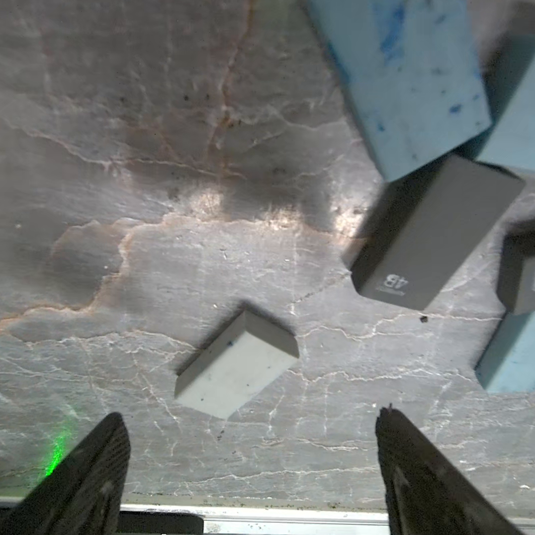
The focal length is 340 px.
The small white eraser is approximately 2.6 cm in width.
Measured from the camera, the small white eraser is 11.5 cm away.
